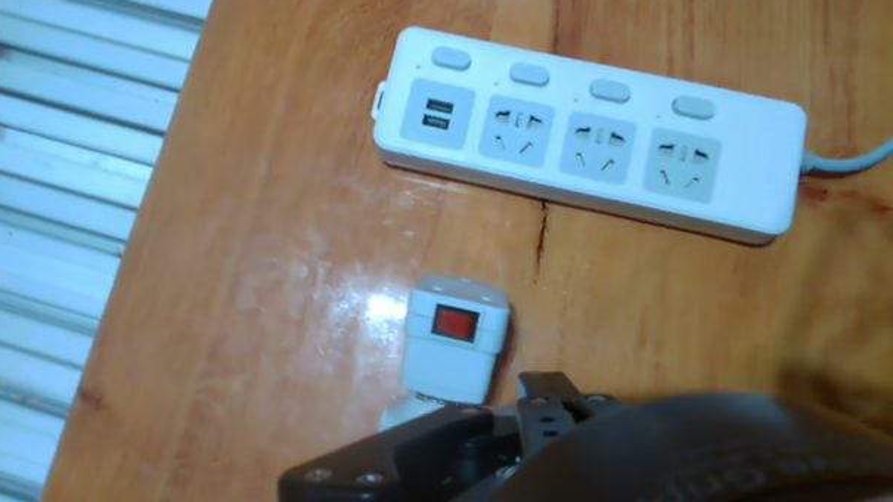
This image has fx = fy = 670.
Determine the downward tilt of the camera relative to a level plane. 80°.
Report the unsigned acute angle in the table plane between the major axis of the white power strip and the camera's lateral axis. 13°.
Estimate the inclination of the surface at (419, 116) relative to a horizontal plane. 2°.
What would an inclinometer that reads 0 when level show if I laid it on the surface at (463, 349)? 27°.
